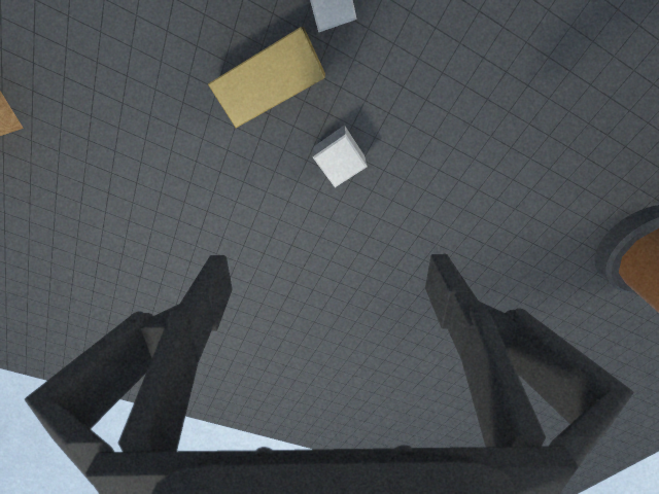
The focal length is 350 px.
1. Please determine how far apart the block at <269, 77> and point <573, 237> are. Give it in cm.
About 30.9 cm.
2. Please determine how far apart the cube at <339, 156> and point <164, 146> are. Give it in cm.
About 14.7 cm.
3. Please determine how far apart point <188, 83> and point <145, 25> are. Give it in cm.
About 4.3 cm.
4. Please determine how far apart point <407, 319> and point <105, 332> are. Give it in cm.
About 34.9 cm.
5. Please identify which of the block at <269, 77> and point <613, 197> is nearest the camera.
The block at <269, 77>.
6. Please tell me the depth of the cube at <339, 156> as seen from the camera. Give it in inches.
About 10.3 in.
